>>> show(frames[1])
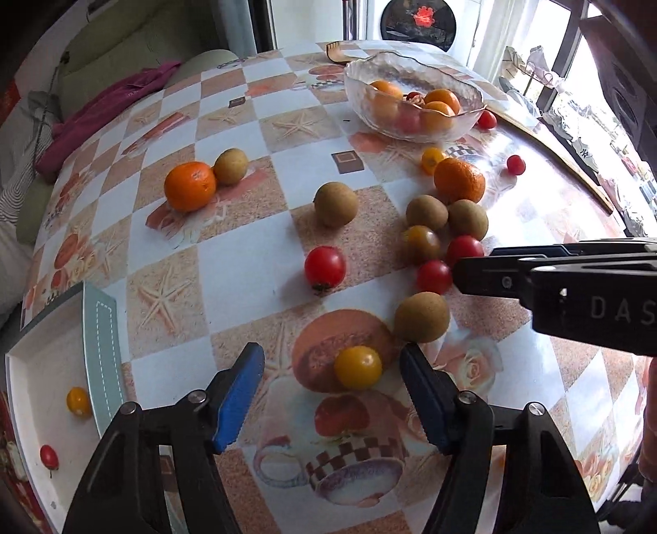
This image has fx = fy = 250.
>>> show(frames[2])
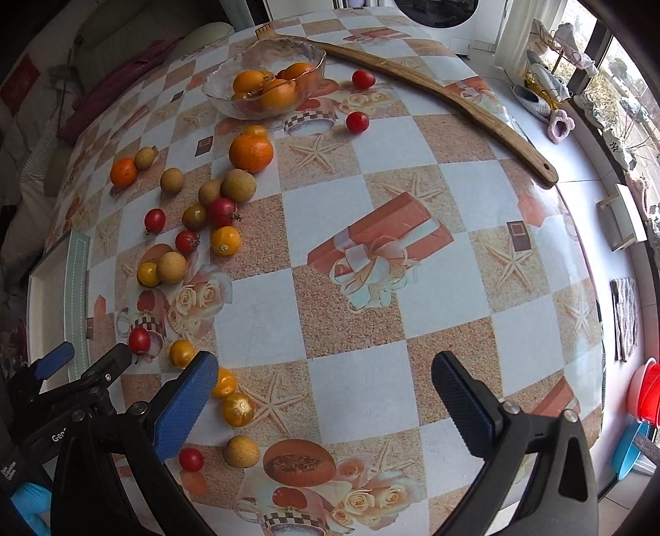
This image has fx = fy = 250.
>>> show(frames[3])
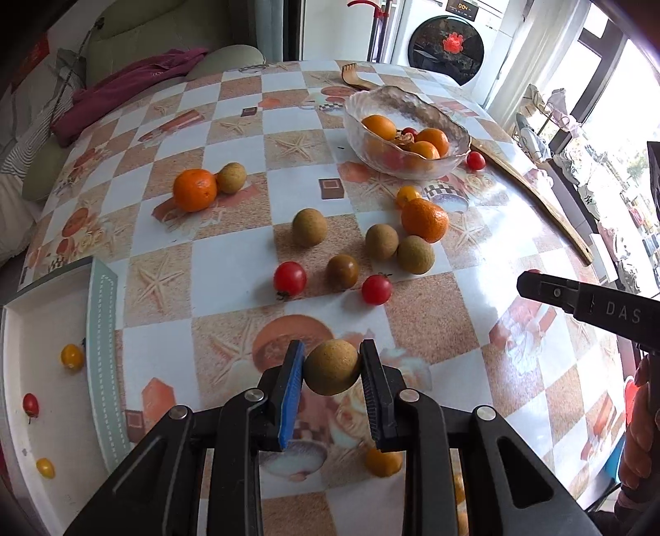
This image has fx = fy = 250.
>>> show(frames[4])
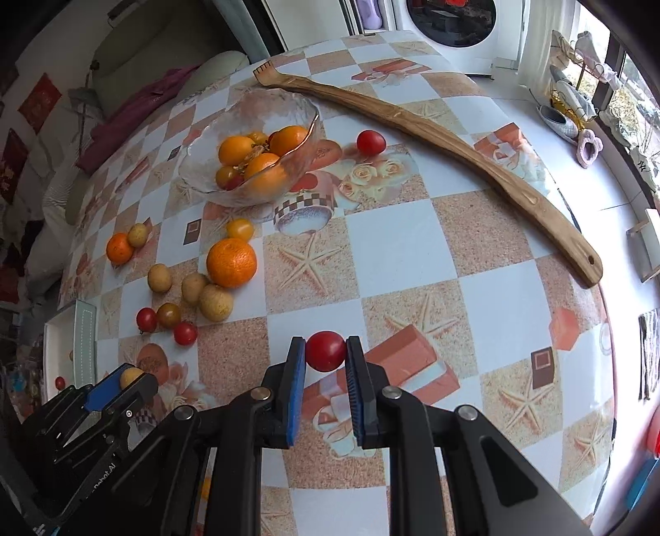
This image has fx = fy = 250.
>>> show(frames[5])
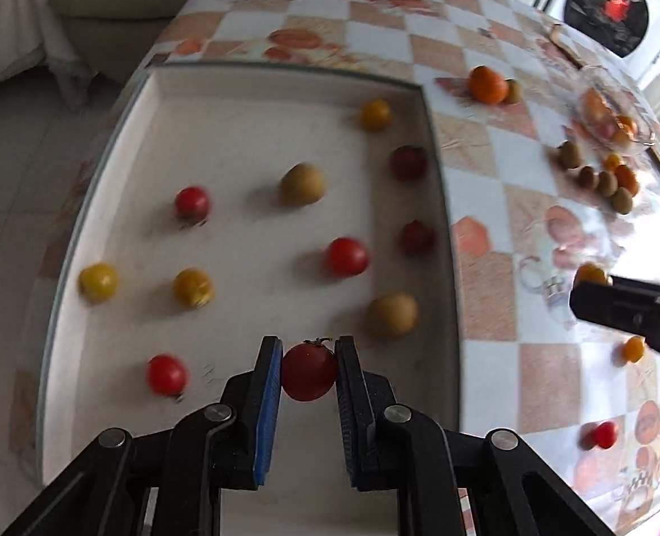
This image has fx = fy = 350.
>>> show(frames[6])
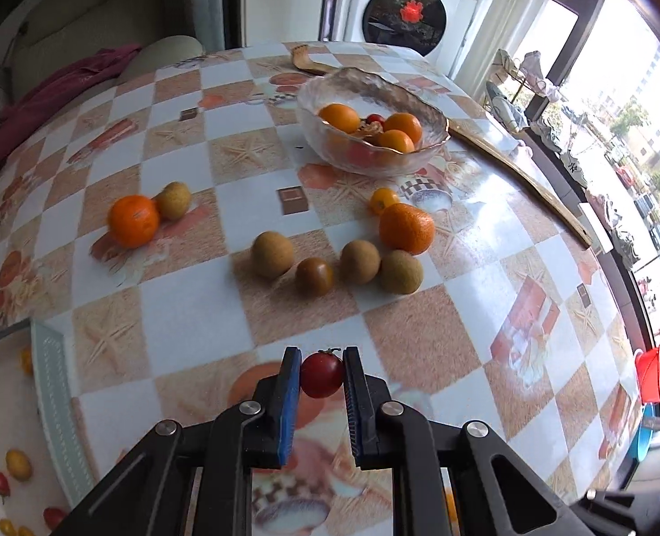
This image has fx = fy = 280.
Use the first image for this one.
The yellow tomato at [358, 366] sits 10.4 cm from the camera.
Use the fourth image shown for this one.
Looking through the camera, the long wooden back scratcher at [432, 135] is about 17.4 cm away.
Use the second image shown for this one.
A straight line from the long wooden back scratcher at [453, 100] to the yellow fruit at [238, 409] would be 32.7 cm long.
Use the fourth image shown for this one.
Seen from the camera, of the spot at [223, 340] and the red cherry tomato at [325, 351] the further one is the spot at [223, 340].
